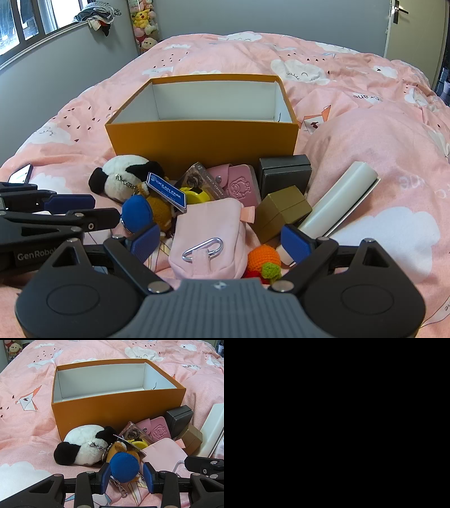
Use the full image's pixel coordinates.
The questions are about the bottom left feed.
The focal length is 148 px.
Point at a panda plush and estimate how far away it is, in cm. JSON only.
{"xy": [84, 445], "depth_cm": 22.5}
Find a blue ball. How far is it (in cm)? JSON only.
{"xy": [124, 467], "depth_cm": 21.7}
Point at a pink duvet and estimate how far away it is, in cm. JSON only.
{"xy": [18, 417], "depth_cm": 36.2}
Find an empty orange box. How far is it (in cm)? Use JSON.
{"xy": [117, 405], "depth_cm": 29.9}
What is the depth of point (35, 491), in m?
0.07
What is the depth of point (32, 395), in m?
0.43
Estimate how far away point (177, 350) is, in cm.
90.5
